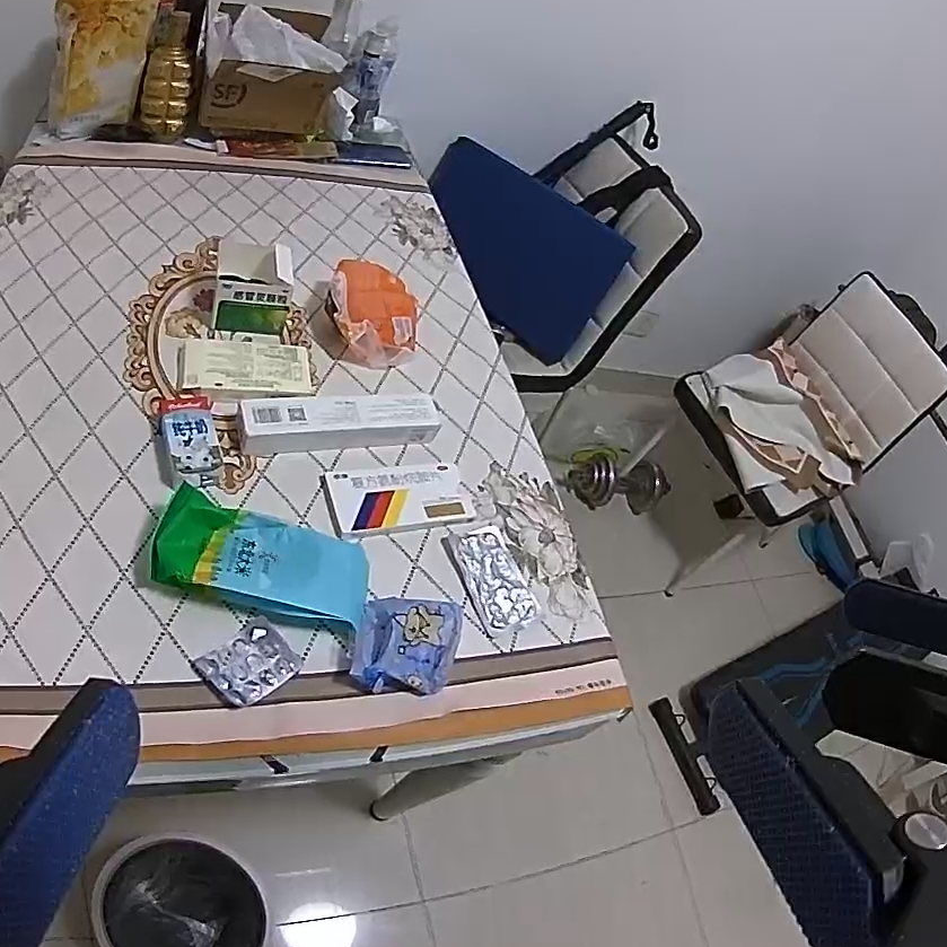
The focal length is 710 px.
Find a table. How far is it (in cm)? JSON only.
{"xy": [44, 438], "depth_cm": 62.4}
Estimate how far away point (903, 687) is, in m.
0.147
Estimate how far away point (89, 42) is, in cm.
86.8
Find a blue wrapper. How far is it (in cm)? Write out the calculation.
Location: (405, 643)
Edges: (352, 643), (456, 650)
Size in pixels = sqrt((456 - 352)^2 + (650 - 643)^2) = 104 px
True size: about 9.7 cm
Depth = focal length * true size / size in pixels = 710 * 9.7 / 104 = 66.2 cm
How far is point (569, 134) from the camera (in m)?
1.439
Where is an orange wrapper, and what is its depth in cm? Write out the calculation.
Location: (377, 308)
Edges: (334, 313), (419, 313)
Size in pixels = 419 - 334 = 85 px
True size: about 10.6 cm
Depth = focal length * true size / size in pixels = 710 * 10.6 / 85 = 88.5 cm
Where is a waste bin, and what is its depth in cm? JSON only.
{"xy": [182, 918], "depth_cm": 95.1}
